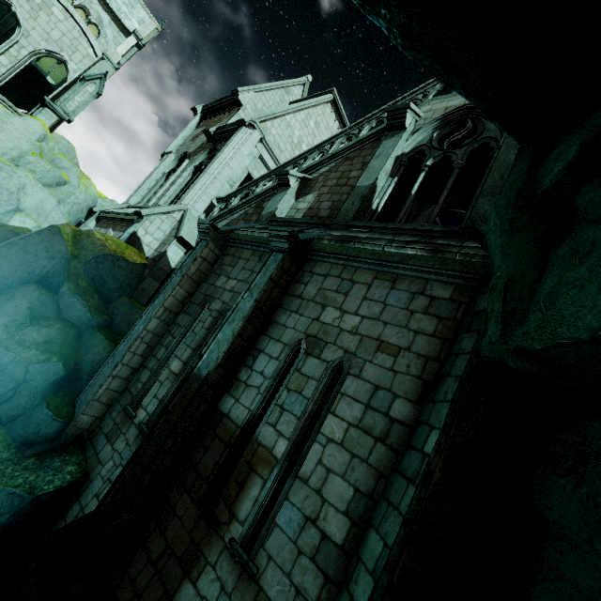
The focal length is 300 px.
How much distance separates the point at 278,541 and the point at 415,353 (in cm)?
318

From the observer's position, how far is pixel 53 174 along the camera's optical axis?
14.6 meters

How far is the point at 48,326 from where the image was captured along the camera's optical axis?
283 inches

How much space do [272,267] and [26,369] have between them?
19.0ft

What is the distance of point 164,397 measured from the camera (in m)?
6.63

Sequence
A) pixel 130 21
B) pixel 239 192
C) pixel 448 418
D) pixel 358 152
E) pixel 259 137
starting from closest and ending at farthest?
pixel 448 418
pixel 358 152
pixel 239 192
pixel 259 137
pixel 130 21

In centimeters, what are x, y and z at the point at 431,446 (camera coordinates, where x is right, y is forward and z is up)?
(149, 342, -166)

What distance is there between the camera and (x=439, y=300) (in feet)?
15.4

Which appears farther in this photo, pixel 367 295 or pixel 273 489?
pixel 367 295

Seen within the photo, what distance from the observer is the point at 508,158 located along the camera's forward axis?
6320 millimetres

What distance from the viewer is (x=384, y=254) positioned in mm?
5492

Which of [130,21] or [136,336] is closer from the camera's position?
[136,336]

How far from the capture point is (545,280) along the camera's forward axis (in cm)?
304

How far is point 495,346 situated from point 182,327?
6.86 metres

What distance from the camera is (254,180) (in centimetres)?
1229

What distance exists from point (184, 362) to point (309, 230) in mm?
4403

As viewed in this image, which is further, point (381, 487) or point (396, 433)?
point (396, 433)

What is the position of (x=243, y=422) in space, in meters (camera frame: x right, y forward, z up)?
(-1.00, 5.30, -2.14)

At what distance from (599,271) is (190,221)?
1259cm

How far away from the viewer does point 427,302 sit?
15.7 feet

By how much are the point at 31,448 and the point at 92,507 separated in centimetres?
201

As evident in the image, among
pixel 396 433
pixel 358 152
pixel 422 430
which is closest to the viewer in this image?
pixel 422 430

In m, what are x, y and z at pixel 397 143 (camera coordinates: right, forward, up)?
(2.73, 8.44, 4.42)
